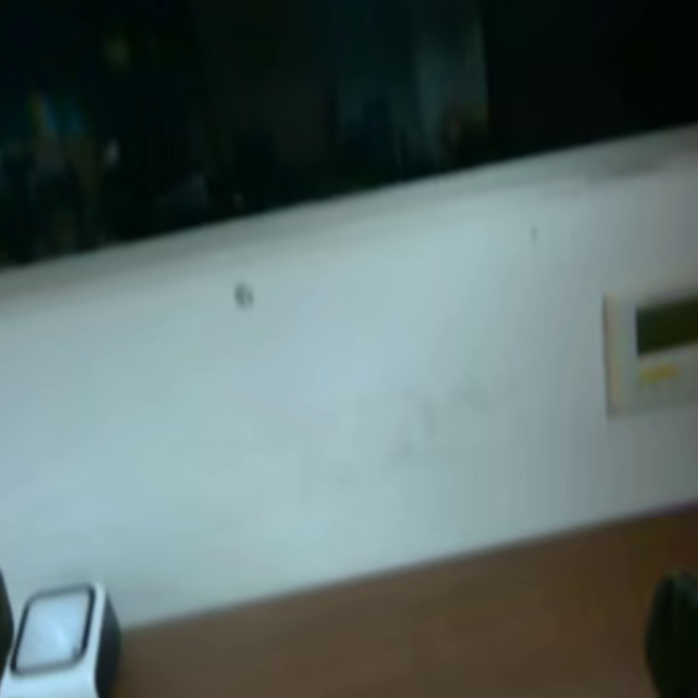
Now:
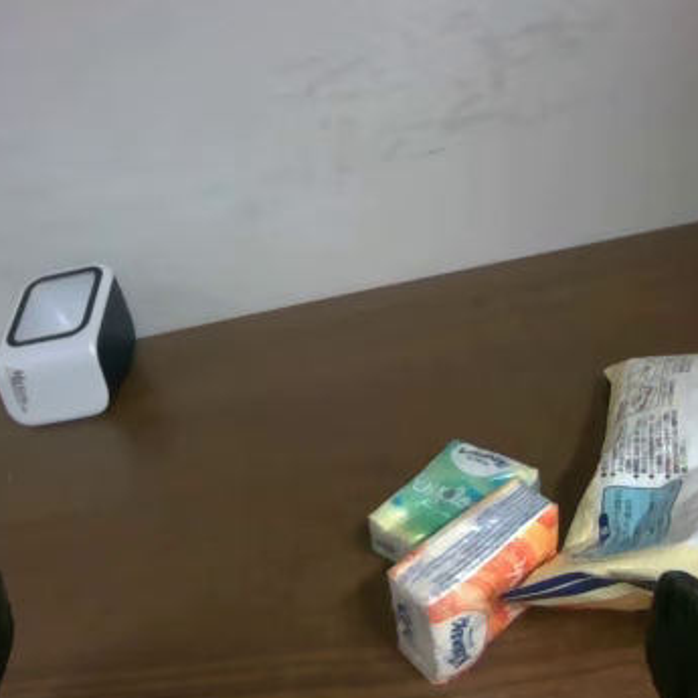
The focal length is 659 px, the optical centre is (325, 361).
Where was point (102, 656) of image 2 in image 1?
out of view
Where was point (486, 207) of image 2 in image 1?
[423, 516]
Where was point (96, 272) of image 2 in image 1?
[90, 592]
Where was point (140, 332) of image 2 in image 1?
[126, 625]
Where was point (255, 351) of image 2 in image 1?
[230, 655]
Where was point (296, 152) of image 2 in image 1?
[266, 480]
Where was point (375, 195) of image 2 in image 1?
[331, 510]
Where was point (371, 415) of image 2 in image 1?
out of view
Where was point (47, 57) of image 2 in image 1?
[57, 413]
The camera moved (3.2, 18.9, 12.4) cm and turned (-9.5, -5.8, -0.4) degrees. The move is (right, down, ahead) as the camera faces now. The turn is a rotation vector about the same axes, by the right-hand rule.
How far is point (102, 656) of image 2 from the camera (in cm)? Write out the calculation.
Same point in image 1: out of view, so can't triangulate
Depth by eye ≈ 31.6 cm
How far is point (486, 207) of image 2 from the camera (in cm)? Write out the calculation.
Same point in image 1: (423, 516)
Lens distortion: small
Without the rotation = (423, 516) rotated by (9.5, 5.8, 0.4) degrees = (489, 407)
Parallax in y = 407 - 207 = 200 px
Pixels from centre = 407 - 361 = 46 px
Depth = (focal length × move down - pixels from centre × move ahead) / parallax = (659 × 18.9 - 46 × 12.4) / 200 = (12455.1 - 570.4) / 200 = 11884.7 / 200 = 59.4 cm
